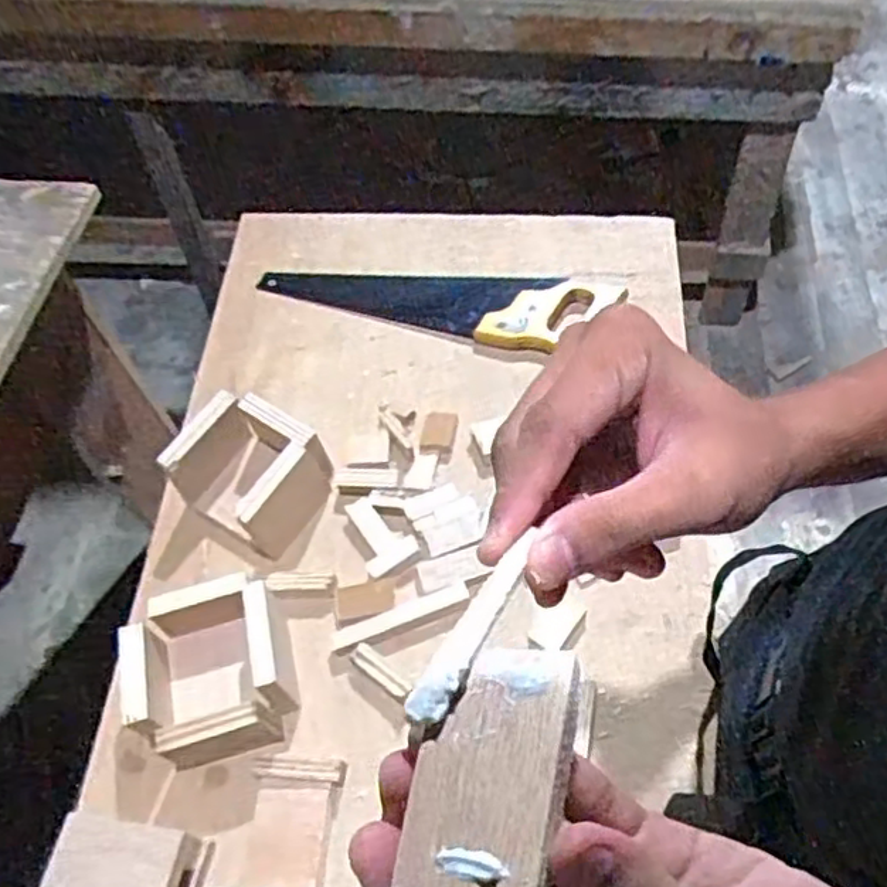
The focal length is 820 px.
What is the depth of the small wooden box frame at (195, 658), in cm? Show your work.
Endpoints: (207, 581), (207, 763)
Actual size ≈ 15.1 cm
Size in pixels = 763 − 581 = 182 px
Distance = focal length × actual size ÷ size in pixels = 820 × 15.1 ÷ 182 = 68.0 cm
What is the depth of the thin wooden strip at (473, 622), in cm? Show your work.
Endpoints: (537, 528), (411, 730)
Actual size ≈ 6.8 cm
Size in pixels = √((537 − 411)² + (730 − 528)²) = 238 px
Distance = focal length × actual size ÷ size in pixels = 820 × 6.8 ÷ 238 = 23.4 cm
